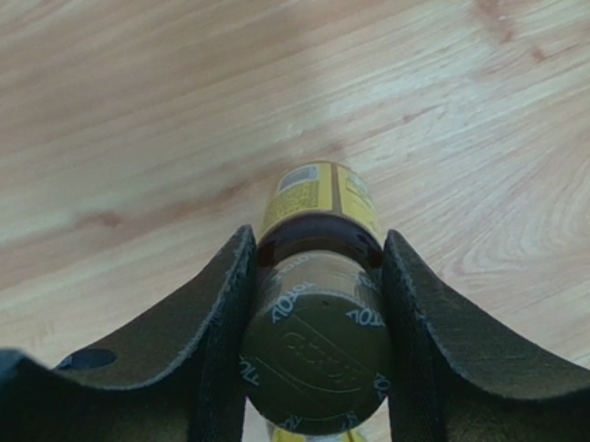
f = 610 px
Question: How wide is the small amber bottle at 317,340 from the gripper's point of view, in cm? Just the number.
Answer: 2.4

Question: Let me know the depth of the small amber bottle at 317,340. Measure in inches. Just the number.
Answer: 4.3

